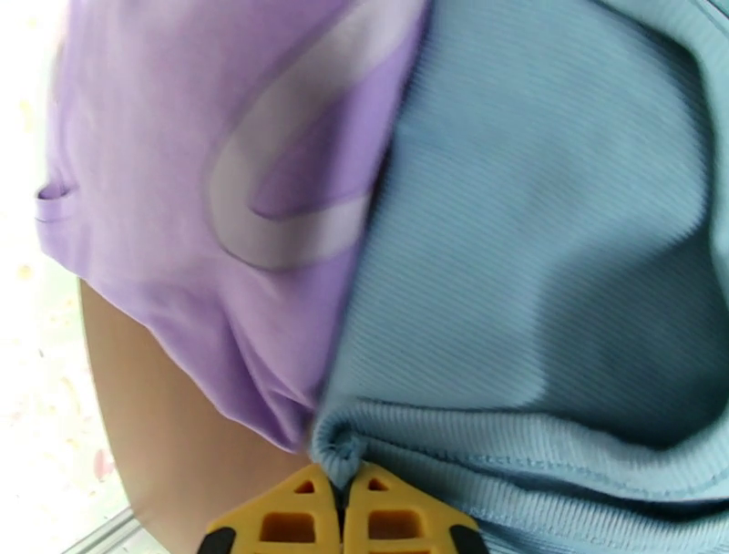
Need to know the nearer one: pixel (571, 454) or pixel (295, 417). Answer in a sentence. Pretty sure it's pixel (571, 454).
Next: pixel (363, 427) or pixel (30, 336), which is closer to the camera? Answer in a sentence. Pixel (363, 427) is nearer the lens.
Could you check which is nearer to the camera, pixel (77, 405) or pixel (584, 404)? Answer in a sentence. Pixel (584, 404) is in front.
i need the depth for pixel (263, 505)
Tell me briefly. Close to 6.6 cm.
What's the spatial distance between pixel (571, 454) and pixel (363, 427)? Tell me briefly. Close to 5.1 cm.
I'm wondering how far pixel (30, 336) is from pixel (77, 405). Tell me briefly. ~10.4 cm
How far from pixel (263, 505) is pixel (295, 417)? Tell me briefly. Best guess: 4.9 cm.
